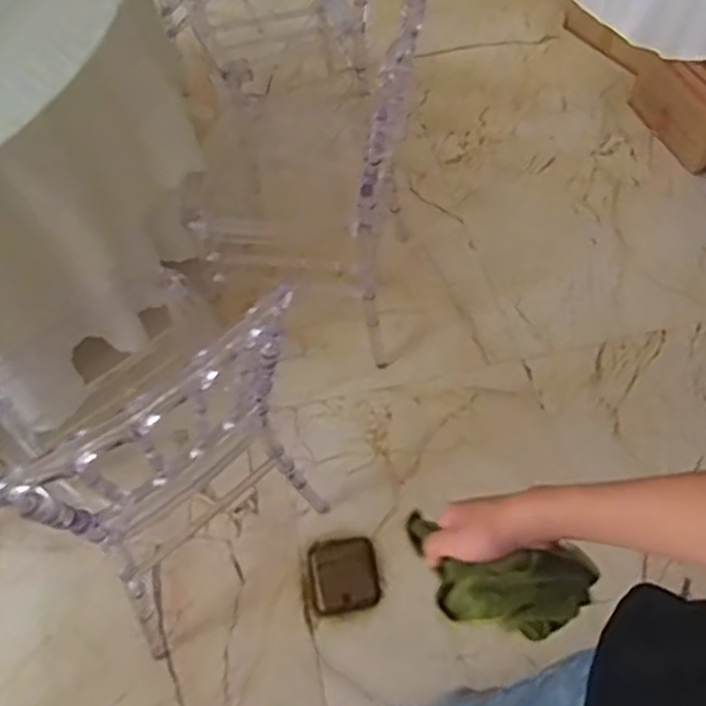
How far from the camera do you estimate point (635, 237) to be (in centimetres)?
215.0

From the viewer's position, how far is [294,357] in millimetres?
1895

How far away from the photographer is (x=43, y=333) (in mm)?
1558

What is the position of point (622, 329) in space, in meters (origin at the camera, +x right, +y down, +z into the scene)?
(0.744, -0.074, 1.999)

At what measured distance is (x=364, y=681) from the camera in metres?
1.57

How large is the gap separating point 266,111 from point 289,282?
1.532ft

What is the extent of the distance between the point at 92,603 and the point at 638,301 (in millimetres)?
1613

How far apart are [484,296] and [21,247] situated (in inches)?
48.01

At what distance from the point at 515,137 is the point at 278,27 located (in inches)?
38.03

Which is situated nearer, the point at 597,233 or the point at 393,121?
the point at 393,121

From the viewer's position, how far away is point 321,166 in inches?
76.56

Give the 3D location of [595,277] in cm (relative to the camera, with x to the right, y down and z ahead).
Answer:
(70.3, -22.6, 206.9)

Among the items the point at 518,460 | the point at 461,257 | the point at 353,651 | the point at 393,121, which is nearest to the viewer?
the point at 393,121

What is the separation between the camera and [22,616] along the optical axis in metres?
1.62

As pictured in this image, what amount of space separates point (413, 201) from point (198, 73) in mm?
889

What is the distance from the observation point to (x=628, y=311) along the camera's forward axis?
203.3 centimetres

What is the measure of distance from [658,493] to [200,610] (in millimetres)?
1304

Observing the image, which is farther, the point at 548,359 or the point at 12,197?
the point at 548,359

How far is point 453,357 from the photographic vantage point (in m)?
1.92

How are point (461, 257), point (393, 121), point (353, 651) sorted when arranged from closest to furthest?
point (393, 121) < point (353, 651) < point (461, 257)

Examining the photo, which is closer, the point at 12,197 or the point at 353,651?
the point at 12,197

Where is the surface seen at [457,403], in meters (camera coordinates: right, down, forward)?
(0.266, 0.118, 1.867)

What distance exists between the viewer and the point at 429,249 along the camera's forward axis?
6.881ft
